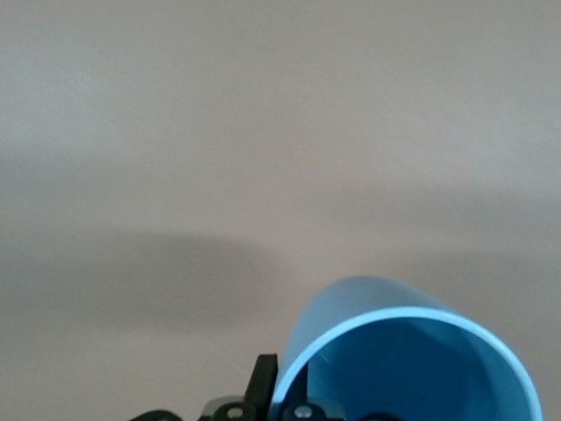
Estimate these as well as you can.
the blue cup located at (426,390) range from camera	7.2 inches
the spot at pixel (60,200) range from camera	12.3 inches
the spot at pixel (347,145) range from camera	12.4 inches
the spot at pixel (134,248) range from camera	12.6 inches
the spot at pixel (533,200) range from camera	12.8 inches
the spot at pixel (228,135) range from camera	12.3 inches
